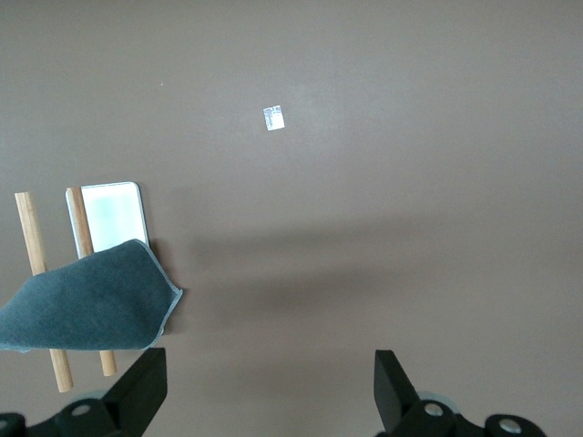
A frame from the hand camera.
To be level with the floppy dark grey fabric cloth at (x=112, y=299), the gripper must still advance 26.0 centimeters.
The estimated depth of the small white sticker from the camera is 48.4 centimeters.
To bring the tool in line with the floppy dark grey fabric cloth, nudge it left.
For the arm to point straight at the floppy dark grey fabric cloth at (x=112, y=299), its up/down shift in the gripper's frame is 5.5 centimeters down.
